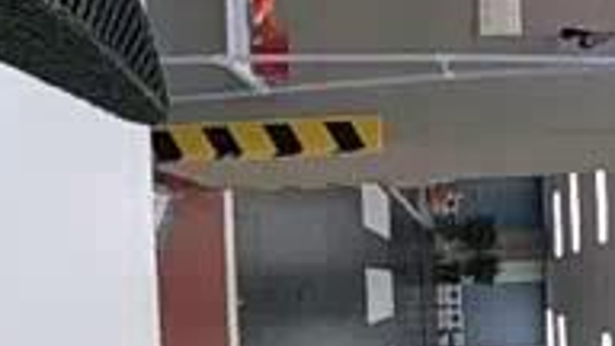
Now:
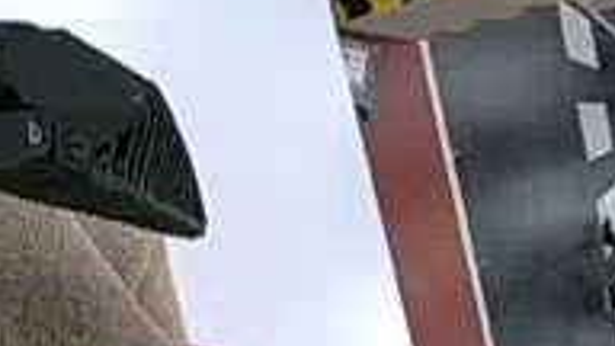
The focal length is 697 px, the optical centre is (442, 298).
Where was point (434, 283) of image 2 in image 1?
out of view
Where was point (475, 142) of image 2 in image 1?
[262, 291]
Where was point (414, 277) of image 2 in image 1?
out of view
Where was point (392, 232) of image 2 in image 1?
out of view
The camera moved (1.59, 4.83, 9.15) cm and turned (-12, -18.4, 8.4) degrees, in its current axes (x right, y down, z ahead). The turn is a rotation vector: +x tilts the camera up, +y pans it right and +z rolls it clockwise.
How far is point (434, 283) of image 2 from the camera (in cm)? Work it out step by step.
Match in image 1: out of view, so can't triangulate
Depth by eye ≈ 278.6 cm
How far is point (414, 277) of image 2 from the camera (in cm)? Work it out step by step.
Match in image 1: out of view, so can't triangulate
Depth by eye ≈ 262.2 cm
